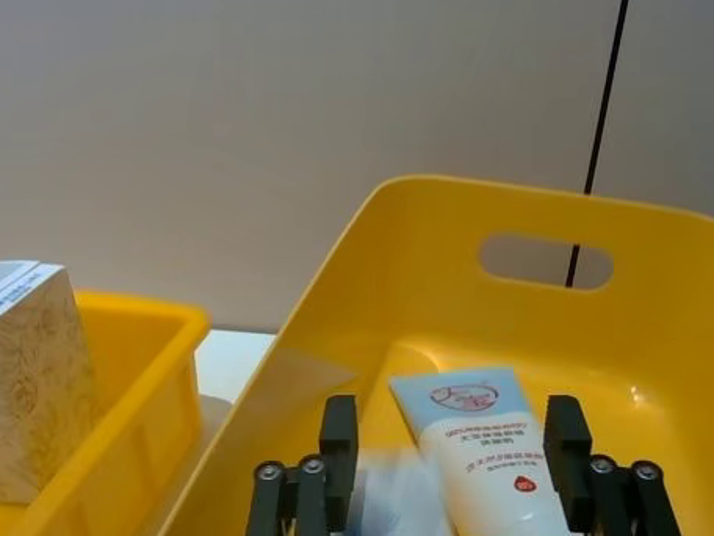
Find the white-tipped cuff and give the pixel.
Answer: no white-tipped cuff in this image
closest to cam between the surface at 490,505 and the surface at 652,444?
Answer: surface at 490,505
Estimate depth: the surface at 54,82. Report lengths in inches. Number only.
Answer: 15.4
